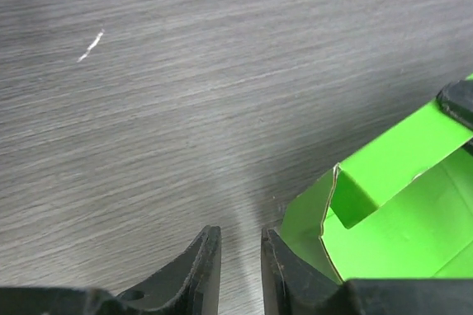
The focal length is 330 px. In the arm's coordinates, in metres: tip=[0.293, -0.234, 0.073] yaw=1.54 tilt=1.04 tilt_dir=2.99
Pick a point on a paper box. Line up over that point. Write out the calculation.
Paper box: at (405, 209)
Going straight down, the gripper lands at: (223, 238)
Error right in the picture: about 0.130 m
Error up in the picture: about 0.021 m
Picture right, in the arm's axes = (cos(yaw), sin(yaw)) = (cos(1.54), sin(1.54)) = (0.031, 1.000)
Picture up, in the arm's axes = (-sin(yaw), cos(yaw)) = (-1.000, 0.031)
Move = error right * picture right + error up * picture up = 0.130 * (0.031, 1.000) + 0.021 * (-1.000, 0.031) = (-0.017, 0.131) m
Target = tip + move = (0.293, -0.234) + (-0.017, 0.131) = (0.276, -0.103) m
Length of the move = sqrt((-0.017)^2 + 0.131^2) = 0.132 m
Already lined up (within 0.02 m)? 0.132 >= 0.02, so no
